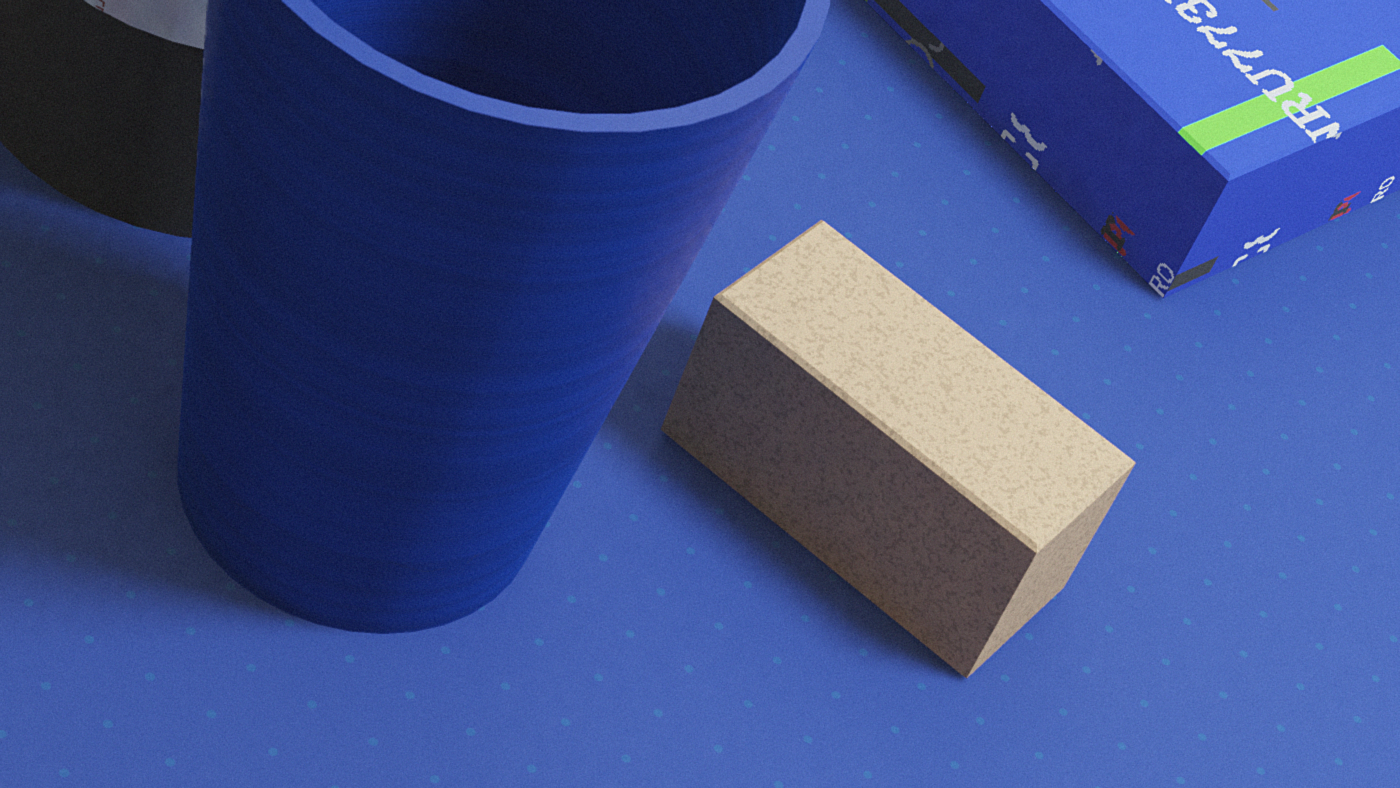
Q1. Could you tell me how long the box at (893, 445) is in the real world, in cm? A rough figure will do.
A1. 7

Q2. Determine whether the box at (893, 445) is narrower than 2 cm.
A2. no

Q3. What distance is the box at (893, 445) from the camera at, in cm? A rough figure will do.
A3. 45

